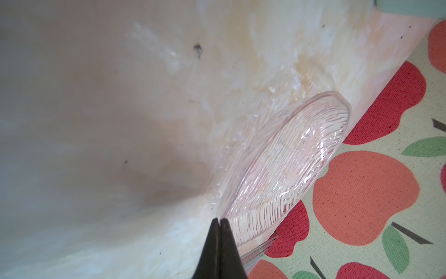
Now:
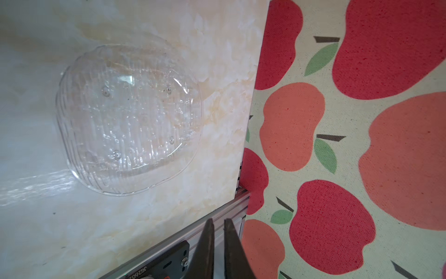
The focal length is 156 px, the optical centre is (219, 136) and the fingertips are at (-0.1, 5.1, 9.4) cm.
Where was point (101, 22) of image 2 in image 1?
[314, 54]
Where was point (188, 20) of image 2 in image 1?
[357, 69]
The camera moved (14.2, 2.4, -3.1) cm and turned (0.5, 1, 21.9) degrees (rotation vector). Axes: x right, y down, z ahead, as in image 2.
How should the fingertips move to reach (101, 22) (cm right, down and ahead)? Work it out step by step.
In image 1: (314, 54)
Lens distortion: small
Corrected for the turn = (314, 54) rotated by (-0.5, -1, -21.9) degrees = (273, 28)
Shift in x = 273 - 101 = 172 px
Pixels from centre = 273 - 219 = 54 px
Depth = (focal length * move right - pixels from centre * move ahead) / shift = (156 * 14.2 - 54 * (-3.1)) / 172 = (2215.2 - (-167.4)) / 172 = 2382.6 / 172 = 13.9 cm
Right of the camera ~ -10.6 cm
Down from the camera ~ -9.5 cm
Offset = (right, down, depth) - fingertips = (-10.6, -9.5, 13.9) - (-0.1, 5.1, 9.4) = (-10.5, -14.6, 4.5) cm
Would the fingertips close on that exact spot? no
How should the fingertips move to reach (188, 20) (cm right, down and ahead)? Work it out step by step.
In image 1: (357, 69)
Lens distortion: small
Corrected for the turn = (357, 69) rotated by (-0.5, -1, -21.9) degrees = (318, 26)
Shift in x = 318 - 188 = 130 px
Pixels from centre = 318 - 219 = 99 px
Depth = (focal length * move right - pixels from centre * move ahead) / shift = (156 * 14.2 - 99 * (-3.1)) / 130 = (2215.2 - (-306.9)) / 130 = 2522.1 / 130 = 19.4 cm
Right of the camera ~ -3.8 cm
Down from the camera ~ -13.4 cm
Offset = (right, down, depth) - fingertips = (-3.8, -13.4, 19.4) - (-0.1, 5.1, 9.4) = (-3.7, -18.5, 10.0) cm
Would the fingertips close on that exact spot? no
